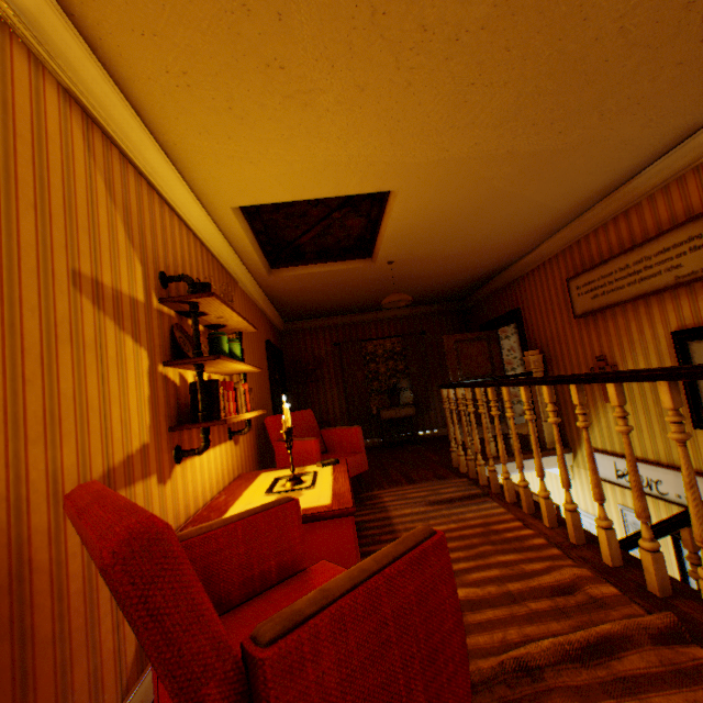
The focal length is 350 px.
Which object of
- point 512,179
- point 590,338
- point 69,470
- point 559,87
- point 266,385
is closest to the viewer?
point 69,470

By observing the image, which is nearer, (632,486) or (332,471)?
(632,486)

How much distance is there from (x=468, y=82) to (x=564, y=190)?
2.26 meters

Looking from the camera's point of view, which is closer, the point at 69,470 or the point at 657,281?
the point at 69,470

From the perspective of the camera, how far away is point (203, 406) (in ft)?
7.78

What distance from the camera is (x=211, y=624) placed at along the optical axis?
2.34 feet

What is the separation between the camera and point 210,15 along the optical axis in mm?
1666

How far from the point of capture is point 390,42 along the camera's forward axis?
6.29ft

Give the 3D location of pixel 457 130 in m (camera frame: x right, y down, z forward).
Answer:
(0.81, -1.68, 2.68)

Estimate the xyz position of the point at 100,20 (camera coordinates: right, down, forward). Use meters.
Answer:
(-1.16, -1.53, 1.62)

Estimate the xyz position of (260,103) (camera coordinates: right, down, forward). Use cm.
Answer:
(-57, -155, 220)

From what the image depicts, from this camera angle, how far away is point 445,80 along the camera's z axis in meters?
2.21

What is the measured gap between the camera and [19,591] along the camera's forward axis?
1.13m

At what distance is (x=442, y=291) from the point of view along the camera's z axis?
25.1 ft

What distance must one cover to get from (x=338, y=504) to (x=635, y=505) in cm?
174

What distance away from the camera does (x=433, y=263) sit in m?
5.68

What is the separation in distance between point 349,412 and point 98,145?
7007 mm

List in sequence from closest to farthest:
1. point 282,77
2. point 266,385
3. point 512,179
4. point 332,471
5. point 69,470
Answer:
point 69,470
point 282,77
point 332,471
point 512,179
point 266,385

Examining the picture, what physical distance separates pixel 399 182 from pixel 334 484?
272cm

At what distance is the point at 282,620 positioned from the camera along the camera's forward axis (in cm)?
79

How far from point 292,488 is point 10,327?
1.97 meters

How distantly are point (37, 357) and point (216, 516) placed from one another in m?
1.48

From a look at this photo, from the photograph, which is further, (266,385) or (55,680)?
(266,385)
